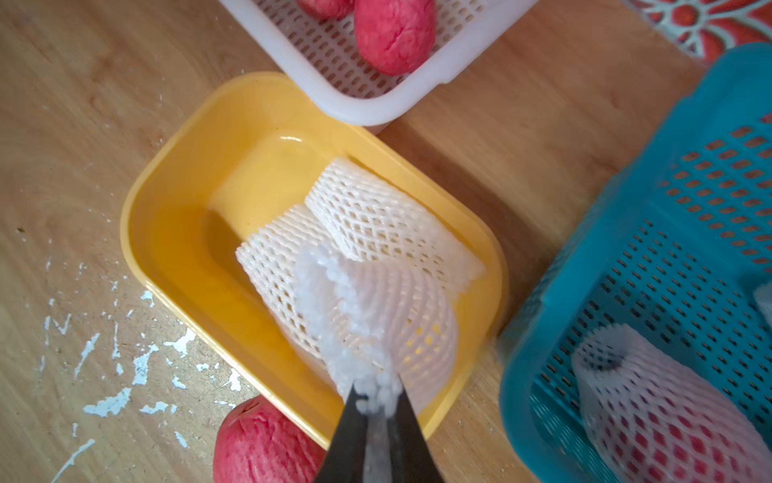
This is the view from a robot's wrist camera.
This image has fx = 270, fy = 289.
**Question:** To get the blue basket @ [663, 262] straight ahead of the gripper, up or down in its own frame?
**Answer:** down

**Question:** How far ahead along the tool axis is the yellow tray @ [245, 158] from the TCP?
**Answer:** approximately 19 centimetres

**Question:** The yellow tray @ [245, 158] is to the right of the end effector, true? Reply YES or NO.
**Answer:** NO

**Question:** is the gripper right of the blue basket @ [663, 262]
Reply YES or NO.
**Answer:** NO

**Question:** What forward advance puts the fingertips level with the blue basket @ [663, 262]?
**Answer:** approximately 14 centimetres

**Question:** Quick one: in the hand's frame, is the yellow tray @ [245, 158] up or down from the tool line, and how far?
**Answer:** up: 4 centimetres

